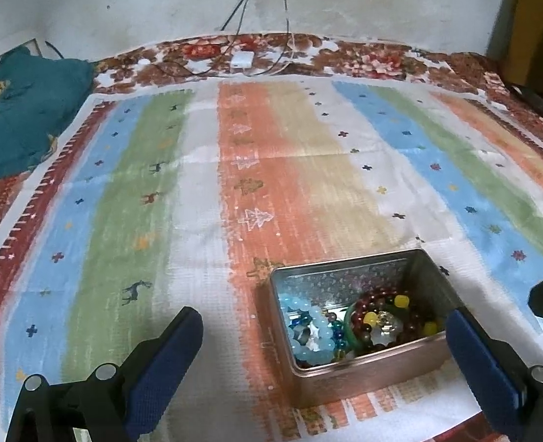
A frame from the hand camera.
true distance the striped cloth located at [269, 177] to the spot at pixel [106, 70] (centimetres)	84
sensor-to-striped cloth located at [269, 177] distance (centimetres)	44
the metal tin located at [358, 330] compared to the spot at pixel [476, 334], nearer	spot at pixel [476, 334]
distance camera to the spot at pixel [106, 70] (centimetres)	85
